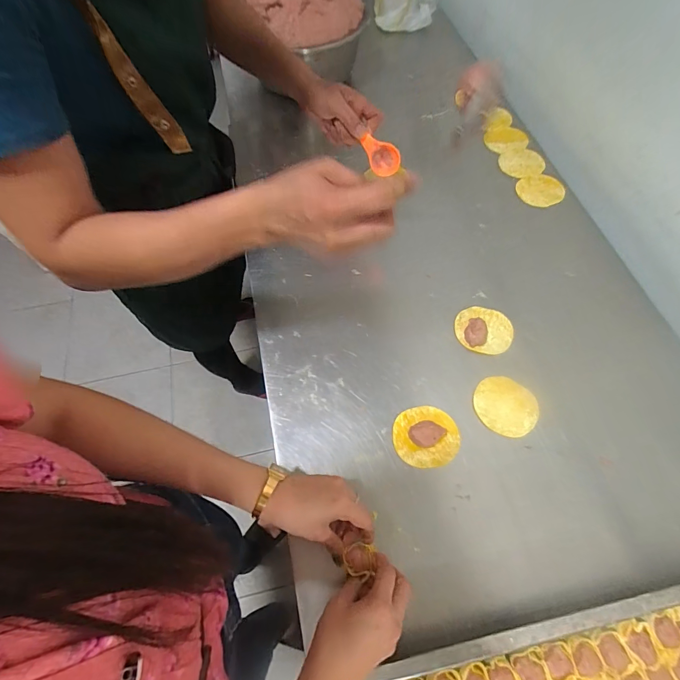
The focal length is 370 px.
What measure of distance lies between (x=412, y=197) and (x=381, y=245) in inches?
4.43

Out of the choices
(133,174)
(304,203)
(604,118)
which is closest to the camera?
(304,203)

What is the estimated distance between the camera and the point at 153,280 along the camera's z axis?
1.282 feet

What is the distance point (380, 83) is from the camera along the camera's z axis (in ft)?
3.179

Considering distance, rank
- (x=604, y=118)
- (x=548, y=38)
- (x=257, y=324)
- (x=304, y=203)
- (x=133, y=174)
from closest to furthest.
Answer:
1. (x=304, y=203)
2. (x=133, y=174)
3. (x=257, y=324)
4. (x=548, y=38)
5. (x=604, y=118)

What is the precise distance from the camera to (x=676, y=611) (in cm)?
38.1

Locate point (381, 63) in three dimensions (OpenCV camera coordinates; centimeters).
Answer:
(9.8, -65.5, 88.4)

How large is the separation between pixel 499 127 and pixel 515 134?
0.035 m

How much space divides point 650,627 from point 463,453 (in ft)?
0.773

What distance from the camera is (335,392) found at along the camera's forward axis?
0.525 m

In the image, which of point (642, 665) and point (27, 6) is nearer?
point (27, 6)

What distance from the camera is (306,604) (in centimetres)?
42.6

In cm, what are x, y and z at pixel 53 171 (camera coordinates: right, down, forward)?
(-26.2, -15.3, 34.1)

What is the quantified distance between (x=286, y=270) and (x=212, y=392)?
2.853 feet

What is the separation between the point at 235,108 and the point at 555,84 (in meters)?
0.899

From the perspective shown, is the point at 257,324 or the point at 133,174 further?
the point at 257,324

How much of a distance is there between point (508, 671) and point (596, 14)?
1325mm

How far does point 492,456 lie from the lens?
18.88 inches

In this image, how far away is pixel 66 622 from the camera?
16.2 centimetres

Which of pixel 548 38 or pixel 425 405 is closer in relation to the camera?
pixel 425 405

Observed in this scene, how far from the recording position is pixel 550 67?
101.6 cm

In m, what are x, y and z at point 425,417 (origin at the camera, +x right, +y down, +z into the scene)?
(0.114, 0.104, 0.502)

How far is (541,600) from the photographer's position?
417 mm
